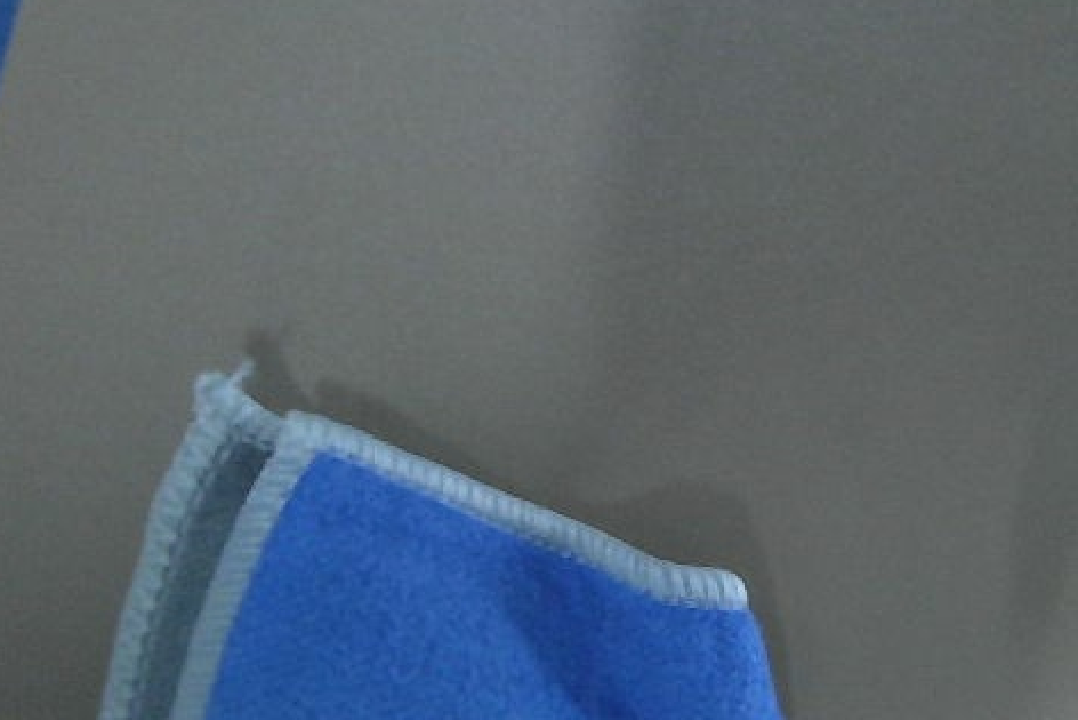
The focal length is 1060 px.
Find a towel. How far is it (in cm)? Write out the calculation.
Pixel: (412, 709)
Opposite edges: (113, 657), (766, 657)
Size in the image = 766 - 113 = 653 px
True size ~ 11.0 cm
Distance from the camera = focal length * true size / size in the image = 1060 * 11.0 / 653 = 17.9 cm
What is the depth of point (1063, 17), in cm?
19.6
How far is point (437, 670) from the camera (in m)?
0.175
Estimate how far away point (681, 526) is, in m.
0.194
